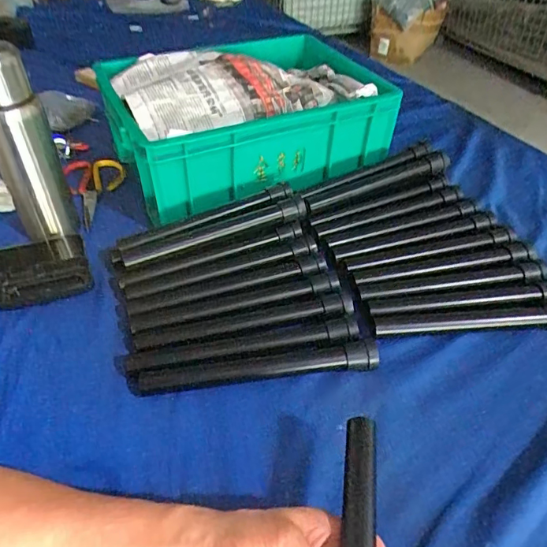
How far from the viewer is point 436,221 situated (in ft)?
2.128

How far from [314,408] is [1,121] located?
452 millimetres

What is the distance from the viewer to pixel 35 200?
57.3 centimetres

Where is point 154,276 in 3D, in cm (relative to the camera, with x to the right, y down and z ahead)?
(-14.6, 0.3, 56.1)

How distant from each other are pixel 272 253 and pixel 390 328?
0.583 ft

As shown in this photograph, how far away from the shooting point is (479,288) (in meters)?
0.558

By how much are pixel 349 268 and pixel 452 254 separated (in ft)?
0.459

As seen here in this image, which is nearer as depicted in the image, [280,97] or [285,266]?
[285,266]

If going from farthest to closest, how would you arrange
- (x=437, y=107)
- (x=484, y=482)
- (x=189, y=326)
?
(x=437, y=107), (x=189, y=326), (x=484, y=482)

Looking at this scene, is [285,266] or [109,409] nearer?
[109,409]

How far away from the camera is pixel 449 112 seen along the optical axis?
919 millimetres

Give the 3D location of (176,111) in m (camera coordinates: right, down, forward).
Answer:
(-0.127, -0.213, 0.600)

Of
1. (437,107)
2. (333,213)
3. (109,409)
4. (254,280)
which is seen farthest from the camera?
(437,107)

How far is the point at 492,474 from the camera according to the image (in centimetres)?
41.2

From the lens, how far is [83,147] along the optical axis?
2.533 ft

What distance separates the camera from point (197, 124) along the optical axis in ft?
2.084

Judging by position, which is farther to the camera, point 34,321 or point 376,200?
point 376,200

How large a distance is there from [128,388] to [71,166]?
0.454m

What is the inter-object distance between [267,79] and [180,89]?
0.506 ft

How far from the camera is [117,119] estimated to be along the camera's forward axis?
0.583m

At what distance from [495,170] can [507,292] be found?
0.326 metres

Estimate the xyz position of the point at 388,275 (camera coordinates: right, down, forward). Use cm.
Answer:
(14.4, 0.2, 57.5)

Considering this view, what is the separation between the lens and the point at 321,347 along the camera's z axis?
0.491m
